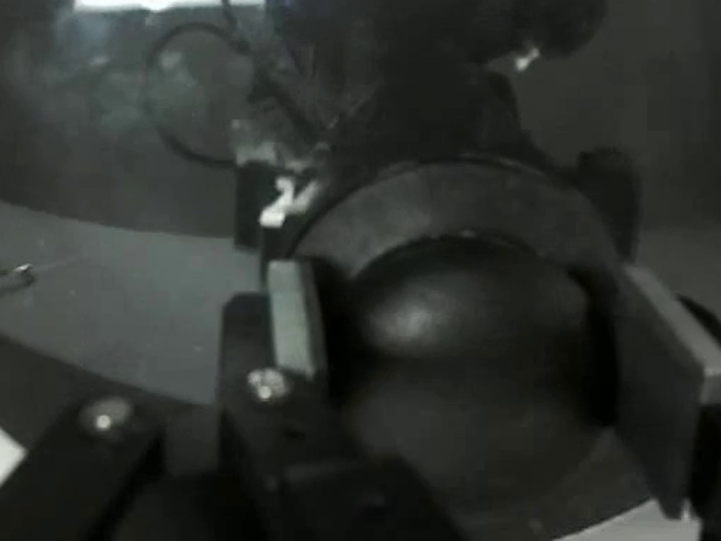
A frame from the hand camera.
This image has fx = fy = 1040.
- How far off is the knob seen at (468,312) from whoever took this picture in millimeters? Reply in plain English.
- Roughly 156mm from the viewpoint.
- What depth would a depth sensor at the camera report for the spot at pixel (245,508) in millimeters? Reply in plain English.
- About 119mm.
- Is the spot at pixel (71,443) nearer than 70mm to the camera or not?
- no
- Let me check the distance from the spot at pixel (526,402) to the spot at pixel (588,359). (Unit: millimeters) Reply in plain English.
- About 12mm apart.
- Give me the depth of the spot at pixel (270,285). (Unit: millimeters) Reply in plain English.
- The camera is 158mm from the spot at pixel (270,285).
